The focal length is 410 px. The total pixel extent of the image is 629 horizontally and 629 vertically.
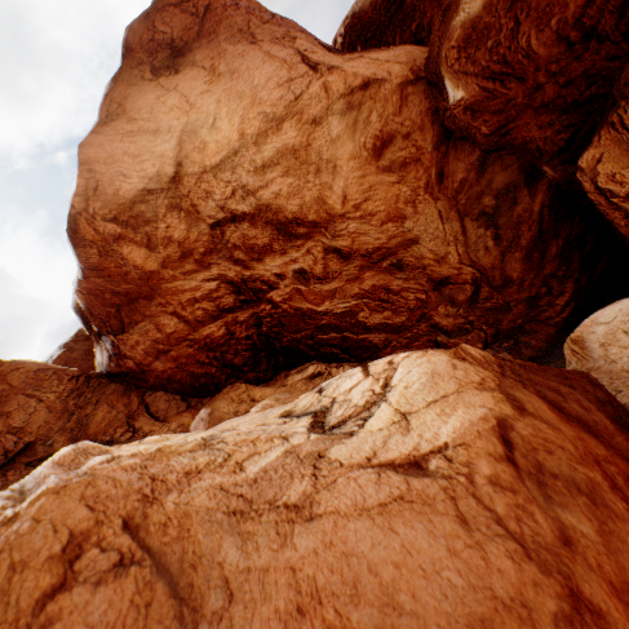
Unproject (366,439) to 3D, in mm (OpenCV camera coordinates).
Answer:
(780, 1815, 6292)

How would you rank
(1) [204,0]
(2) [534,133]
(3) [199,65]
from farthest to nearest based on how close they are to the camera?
1. (1) [204,0]
2. (3) [199,65]
3. (2) [534,133]

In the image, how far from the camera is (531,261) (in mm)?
15529

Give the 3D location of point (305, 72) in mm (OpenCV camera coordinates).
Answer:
(-350, -9847, 15931)

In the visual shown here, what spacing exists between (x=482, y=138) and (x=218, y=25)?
43.7 ft

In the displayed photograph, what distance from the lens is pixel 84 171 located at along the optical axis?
50.5 feet

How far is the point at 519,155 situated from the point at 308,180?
8.25 metres

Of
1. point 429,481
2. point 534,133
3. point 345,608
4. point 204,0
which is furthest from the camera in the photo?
point 204,0

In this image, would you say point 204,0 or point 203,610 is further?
point 204,0

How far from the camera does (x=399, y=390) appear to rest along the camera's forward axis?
713 cm

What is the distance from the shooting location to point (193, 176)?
15016 millimetres

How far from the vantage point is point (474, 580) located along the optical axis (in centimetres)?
419

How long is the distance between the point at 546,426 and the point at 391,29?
100 ft

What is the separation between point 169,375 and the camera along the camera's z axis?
69.1 ft

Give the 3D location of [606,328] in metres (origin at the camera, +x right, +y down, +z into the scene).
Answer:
(5.19, 0.22, 7.18)

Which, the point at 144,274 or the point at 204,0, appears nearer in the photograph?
the point at 144,274

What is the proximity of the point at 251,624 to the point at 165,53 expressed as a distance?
69.4 feet

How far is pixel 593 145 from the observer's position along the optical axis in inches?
474

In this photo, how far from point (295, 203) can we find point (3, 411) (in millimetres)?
16782

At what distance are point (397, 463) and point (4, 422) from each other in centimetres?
2052

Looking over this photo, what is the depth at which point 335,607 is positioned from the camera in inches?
164

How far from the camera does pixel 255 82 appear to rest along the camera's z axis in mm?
15407
